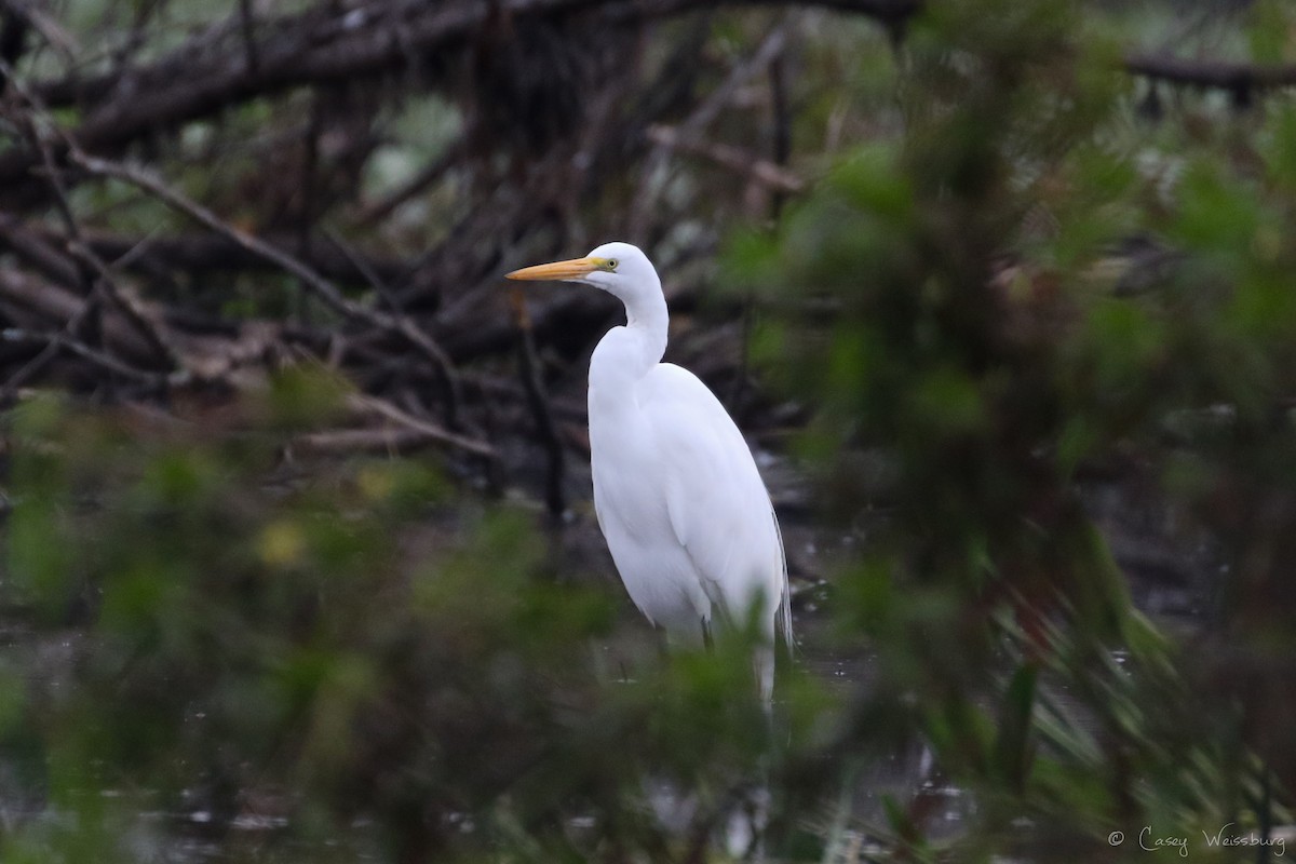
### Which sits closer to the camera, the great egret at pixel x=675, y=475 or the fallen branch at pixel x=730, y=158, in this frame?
great egret

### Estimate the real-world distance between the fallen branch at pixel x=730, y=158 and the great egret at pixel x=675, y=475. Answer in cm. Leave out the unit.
151

